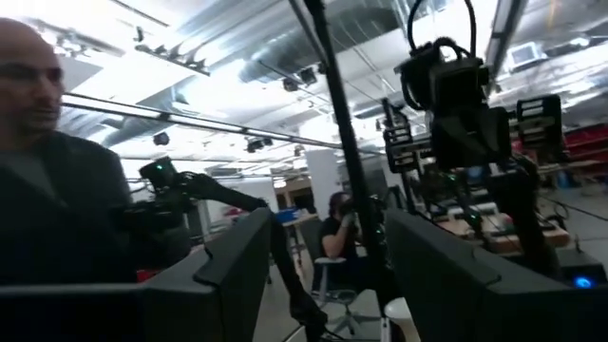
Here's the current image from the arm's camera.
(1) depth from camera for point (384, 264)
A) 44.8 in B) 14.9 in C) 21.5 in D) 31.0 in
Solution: D
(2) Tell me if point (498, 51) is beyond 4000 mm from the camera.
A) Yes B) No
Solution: B
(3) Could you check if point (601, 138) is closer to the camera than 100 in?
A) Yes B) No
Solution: B
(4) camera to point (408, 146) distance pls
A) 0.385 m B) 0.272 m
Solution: A
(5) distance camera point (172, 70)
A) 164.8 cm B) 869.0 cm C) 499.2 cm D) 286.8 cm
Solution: D
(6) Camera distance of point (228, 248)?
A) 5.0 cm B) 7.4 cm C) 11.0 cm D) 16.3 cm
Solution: B
